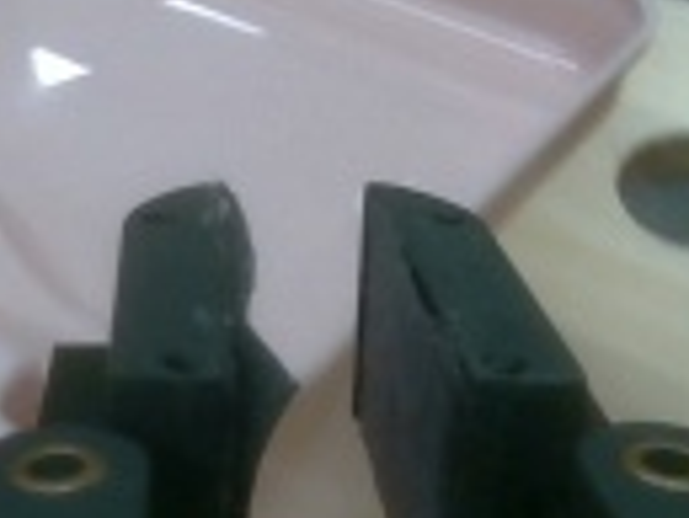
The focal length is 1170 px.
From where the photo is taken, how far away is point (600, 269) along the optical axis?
0.331 meters

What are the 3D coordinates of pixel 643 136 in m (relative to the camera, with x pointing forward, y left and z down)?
(0.365, -0.089, -0.038)

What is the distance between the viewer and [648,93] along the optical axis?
0.377m

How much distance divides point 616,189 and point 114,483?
0.994ft

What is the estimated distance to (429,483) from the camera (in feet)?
0.268

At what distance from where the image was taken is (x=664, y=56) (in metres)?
0.388

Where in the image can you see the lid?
[125, 66]

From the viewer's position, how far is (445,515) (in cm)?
7.9

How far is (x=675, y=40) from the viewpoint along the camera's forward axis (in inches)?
15.48

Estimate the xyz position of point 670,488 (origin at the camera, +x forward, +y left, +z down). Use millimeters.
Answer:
(70, -18, 13)

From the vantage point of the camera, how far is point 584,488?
71 mm

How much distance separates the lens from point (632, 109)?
14.64 inches
